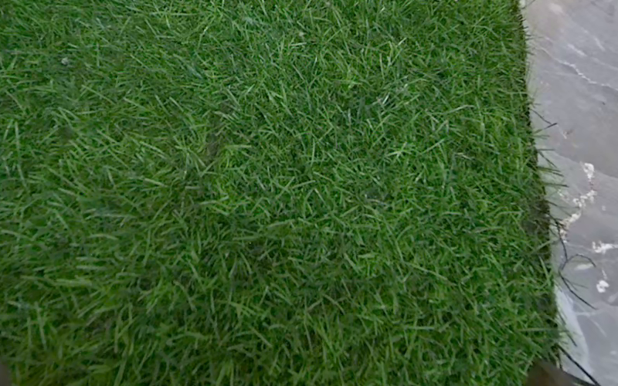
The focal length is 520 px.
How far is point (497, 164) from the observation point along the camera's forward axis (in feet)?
0.874

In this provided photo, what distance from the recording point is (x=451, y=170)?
0.254m

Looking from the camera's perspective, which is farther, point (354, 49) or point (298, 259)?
point (354, 49)

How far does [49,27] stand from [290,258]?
0.153 metres

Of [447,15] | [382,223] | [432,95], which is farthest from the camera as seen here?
[447,15]

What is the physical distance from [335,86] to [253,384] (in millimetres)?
139

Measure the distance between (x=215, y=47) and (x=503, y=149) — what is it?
0.153 meters

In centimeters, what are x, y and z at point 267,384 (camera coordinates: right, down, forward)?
(-1.4, 5.6, 17.8)

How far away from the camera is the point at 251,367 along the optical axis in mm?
180

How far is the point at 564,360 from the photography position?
0.758 feet

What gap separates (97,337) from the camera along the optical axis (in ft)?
0.558

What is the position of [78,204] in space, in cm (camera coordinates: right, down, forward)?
(-8.8, 0.4, 19.2)

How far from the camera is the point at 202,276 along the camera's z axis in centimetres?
19.0

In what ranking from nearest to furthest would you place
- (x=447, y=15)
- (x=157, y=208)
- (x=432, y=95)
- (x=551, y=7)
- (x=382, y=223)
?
(x=157, y=208), (x=382, y=223), (x=432, y=95), (x=447, y=15), (x=551, y=7)

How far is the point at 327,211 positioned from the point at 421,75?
108mm

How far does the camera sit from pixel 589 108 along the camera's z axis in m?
0.331

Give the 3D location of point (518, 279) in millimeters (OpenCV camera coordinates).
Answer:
(85, 31, 232)

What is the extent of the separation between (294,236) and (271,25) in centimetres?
11.8

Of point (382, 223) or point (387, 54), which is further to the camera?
point (387, 54)

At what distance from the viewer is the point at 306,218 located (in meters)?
0.216

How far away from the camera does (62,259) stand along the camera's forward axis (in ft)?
0.590

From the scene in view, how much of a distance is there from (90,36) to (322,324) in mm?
161

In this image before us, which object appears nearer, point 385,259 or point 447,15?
point 385,259
